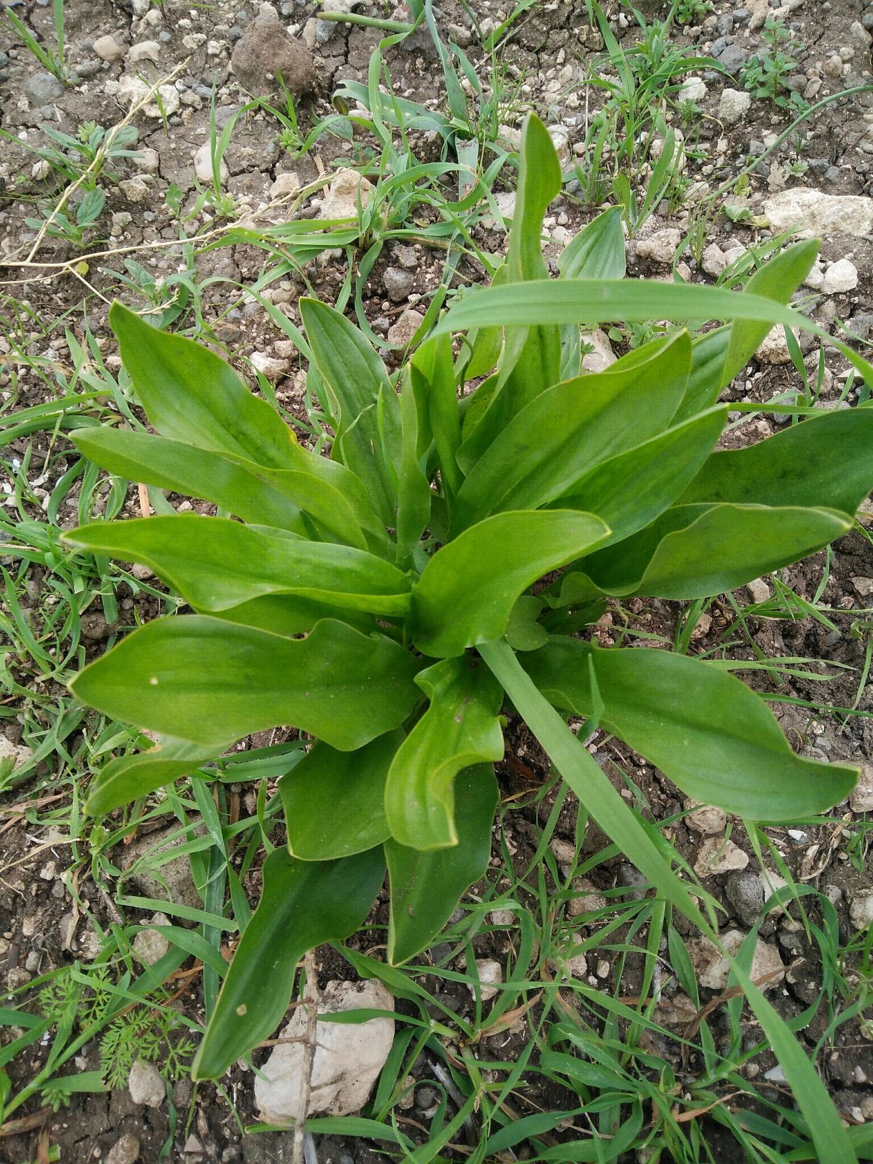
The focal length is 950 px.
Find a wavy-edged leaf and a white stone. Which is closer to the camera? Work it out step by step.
Wavy-edged leaf: pixel (252, 681), depth ≈ 33.3 cm
White stone: pixel (331, 1057), depth ≈ 39.4 cm
Compare the depths: 33.3 < 39.4
Closer to the camera: wavy-edged leaf
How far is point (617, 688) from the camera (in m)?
0.366
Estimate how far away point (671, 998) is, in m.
0.421
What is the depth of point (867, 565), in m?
0.506
